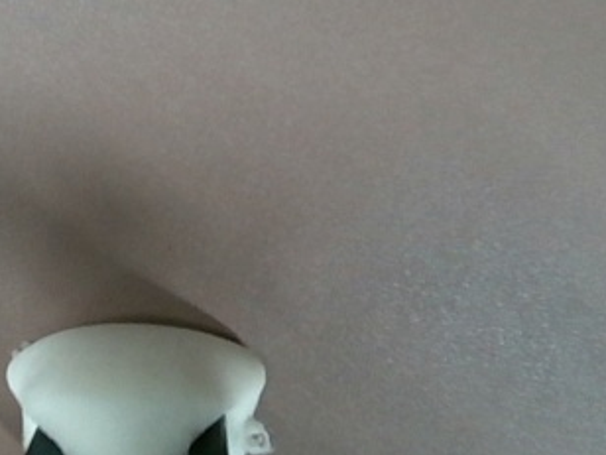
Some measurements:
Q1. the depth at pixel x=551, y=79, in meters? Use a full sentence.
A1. The depth of pixel x=551, y=79 is 0.173 m.

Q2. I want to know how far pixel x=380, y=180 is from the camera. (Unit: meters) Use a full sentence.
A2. Relative to the camera, pixel x=380, y=180 sits at a depth of 0.171 m.

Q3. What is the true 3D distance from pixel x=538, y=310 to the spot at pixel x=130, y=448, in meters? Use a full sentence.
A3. As the crow flies, pixel x=538, y=310 to the spot at pixel x=130, y=448 is 0.100 m.

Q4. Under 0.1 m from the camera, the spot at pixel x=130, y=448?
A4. No

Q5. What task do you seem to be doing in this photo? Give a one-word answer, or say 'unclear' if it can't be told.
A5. unclear

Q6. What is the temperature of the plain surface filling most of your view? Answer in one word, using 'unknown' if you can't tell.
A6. unknown

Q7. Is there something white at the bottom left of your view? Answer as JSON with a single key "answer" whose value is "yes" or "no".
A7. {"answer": "yes"}

